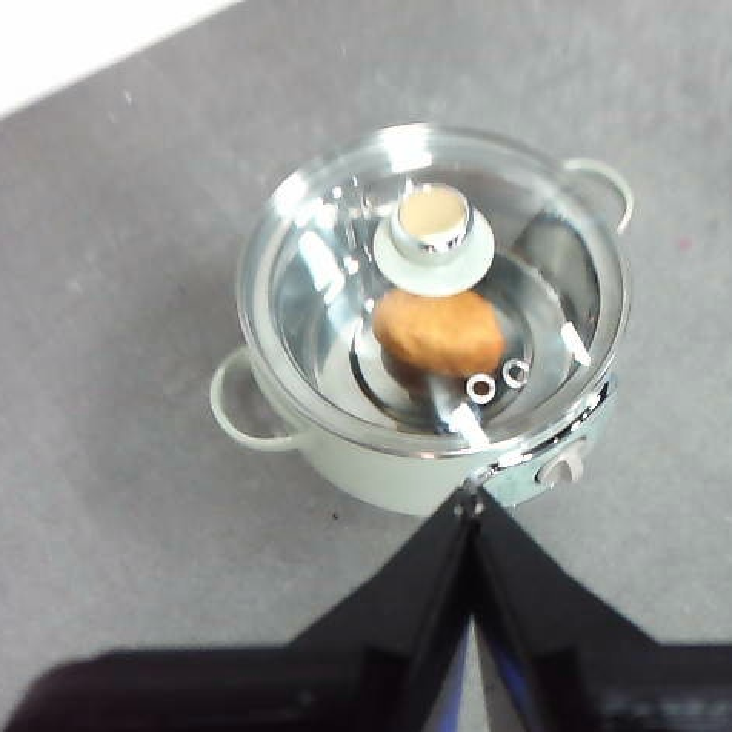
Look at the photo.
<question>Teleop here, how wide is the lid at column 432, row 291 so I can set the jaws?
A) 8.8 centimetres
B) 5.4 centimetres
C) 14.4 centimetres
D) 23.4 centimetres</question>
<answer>D</answer>
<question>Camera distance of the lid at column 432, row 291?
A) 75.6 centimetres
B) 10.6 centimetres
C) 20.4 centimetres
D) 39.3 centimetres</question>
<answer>D</answer>
